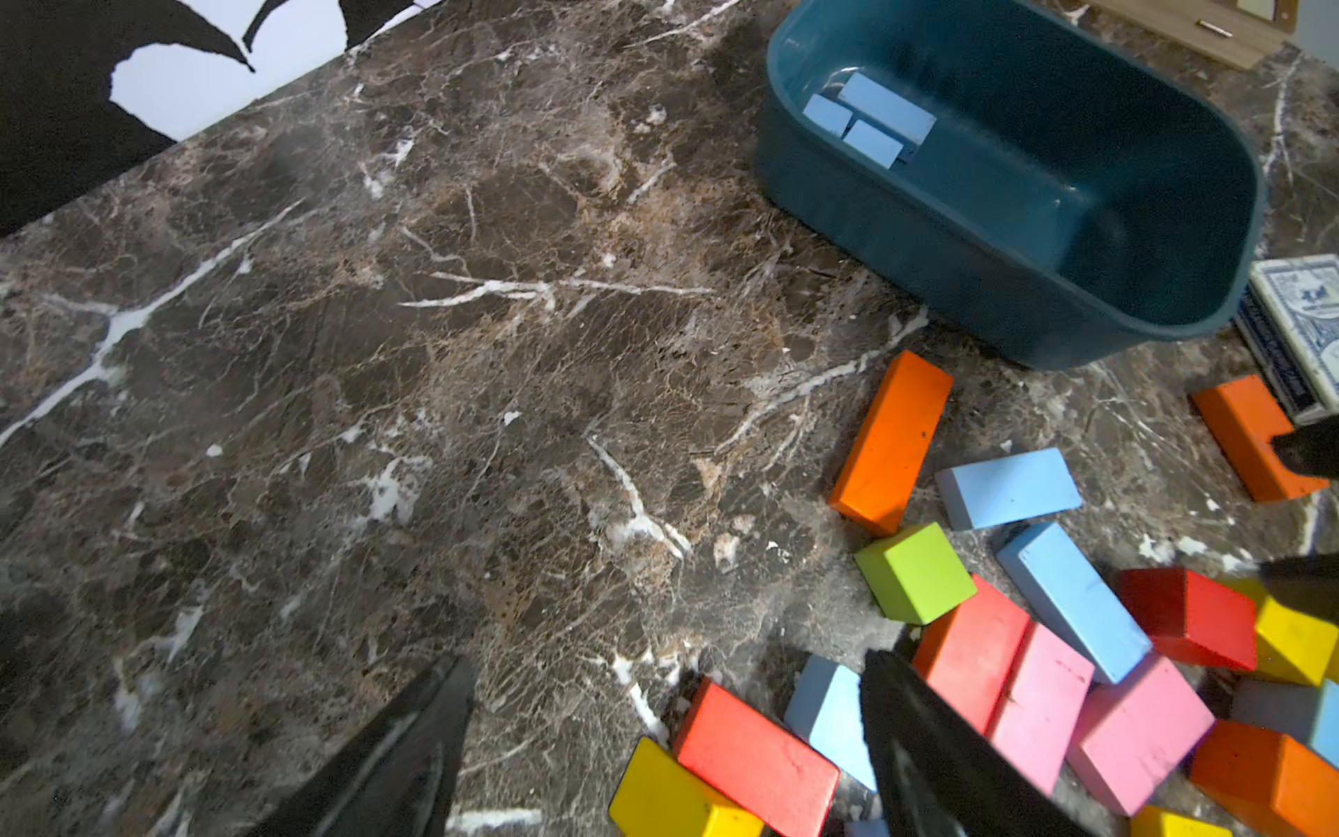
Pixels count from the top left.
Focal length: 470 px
Comparing the yellow block located at 667,803 and the blue block located at 1076,605, the smaller distance from the camera belongs to the yellow block.
The real-world width of the blue block located at 1076,605 is close to 3.2 cm.
Measured in 3D, the distance from the red block located at 1197,620 to the blue block located at 1076,605 is 4.2 cm.
